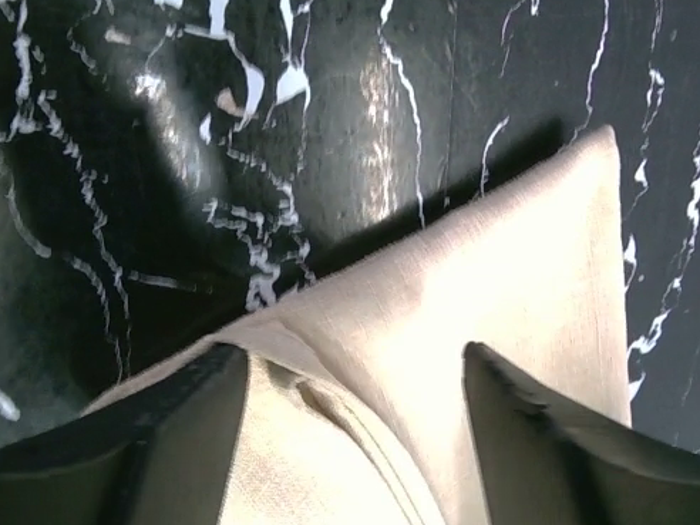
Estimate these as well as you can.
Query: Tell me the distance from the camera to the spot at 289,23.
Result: 135 mm
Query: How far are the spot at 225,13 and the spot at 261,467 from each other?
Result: 121 mm
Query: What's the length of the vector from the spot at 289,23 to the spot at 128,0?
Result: 36 mm
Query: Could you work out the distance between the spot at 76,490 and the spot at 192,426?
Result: 44 mm
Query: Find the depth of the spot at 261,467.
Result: 161 mm
